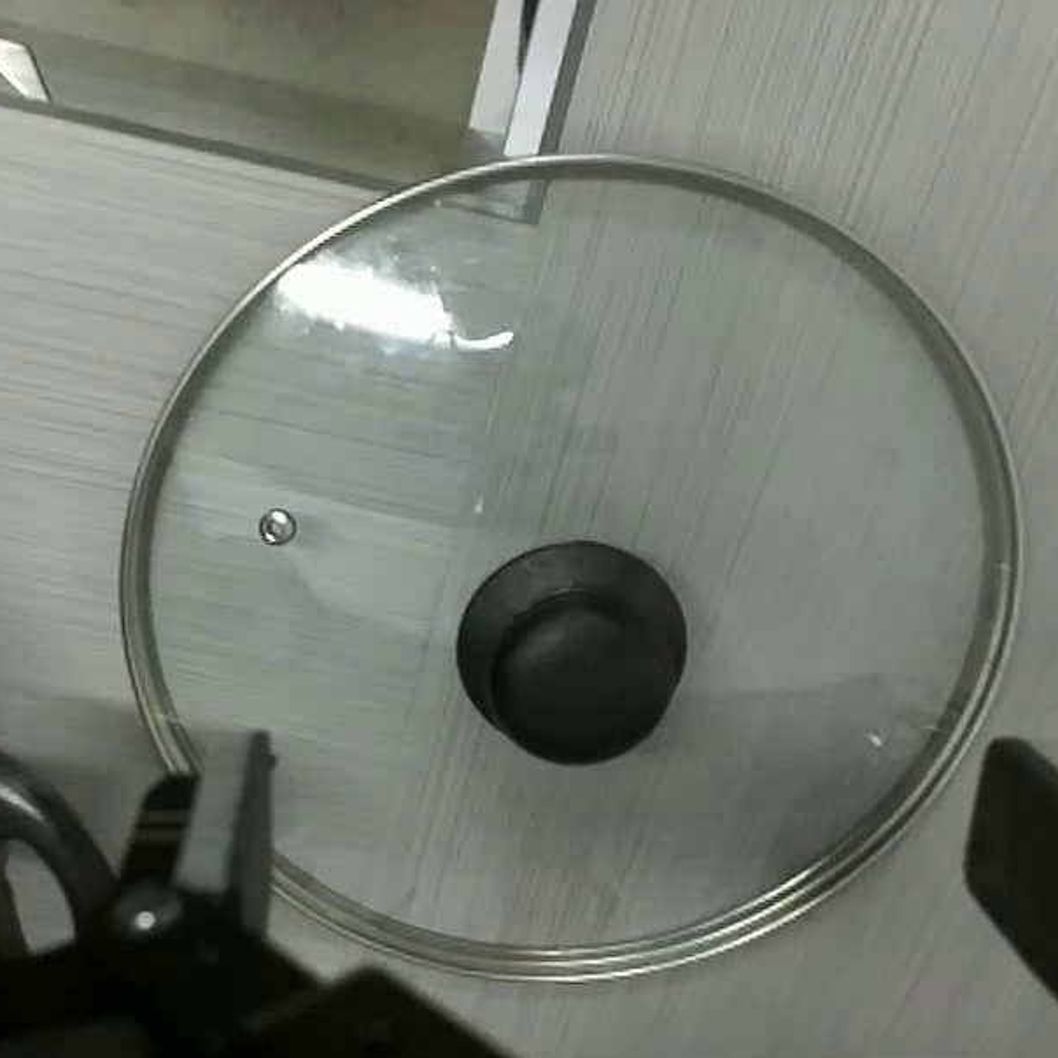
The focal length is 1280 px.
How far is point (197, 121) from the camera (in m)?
0.32
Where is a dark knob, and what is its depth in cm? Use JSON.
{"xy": [571, 624], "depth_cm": 33.1}
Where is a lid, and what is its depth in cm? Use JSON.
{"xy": [571, 531], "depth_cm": 36.4}
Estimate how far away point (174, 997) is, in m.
0.10
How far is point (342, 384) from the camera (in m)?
0.35
